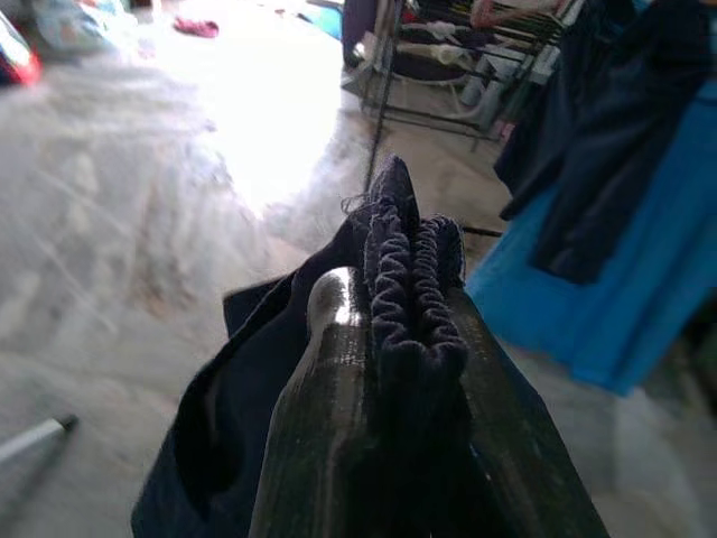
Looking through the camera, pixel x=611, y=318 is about 88.0 centimetres away.
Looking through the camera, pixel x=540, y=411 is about 6.3 centimetres away.
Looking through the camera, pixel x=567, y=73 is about 73.5 centimetres away.
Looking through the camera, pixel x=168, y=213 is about 114.8 centimetres away.
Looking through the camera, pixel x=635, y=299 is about 84.6 centimetres away.
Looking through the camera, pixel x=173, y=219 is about 113.4 centimetres away.
